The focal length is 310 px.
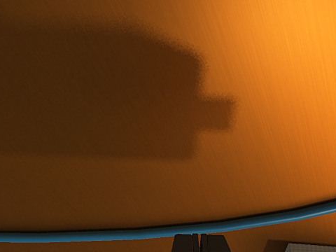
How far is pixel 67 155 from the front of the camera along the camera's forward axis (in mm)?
159

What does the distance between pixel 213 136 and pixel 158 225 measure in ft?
0.231

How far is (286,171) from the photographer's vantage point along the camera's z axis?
0.523 ft

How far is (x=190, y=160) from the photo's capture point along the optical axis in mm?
158

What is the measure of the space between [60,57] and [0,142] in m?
0.059

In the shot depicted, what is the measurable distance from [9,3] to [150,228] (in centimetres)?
13.7

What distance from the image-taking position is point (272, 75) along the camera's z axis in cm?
13.2

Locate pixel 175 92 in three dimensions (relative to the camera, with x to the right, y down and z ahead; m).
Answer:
(0.003, -0.015, 0.138)

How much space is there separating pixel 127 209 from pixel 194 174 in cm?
4.7

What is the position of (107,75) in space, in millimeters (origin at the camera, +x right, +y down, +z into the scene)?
(-26, -22, 135)

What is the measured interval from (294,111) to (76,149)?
0.107m

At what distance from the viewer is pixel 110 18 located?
12.2cm

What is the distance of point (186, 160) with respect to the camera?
0.158 m

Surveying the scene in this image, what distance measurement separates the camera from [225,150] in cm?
15.4

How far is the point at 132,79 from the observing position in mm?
136

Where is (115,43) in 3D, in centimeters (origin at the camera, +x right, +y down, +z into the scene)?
(-2.2, -3.4, 12.7)

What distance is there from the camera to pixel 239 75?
133 mm
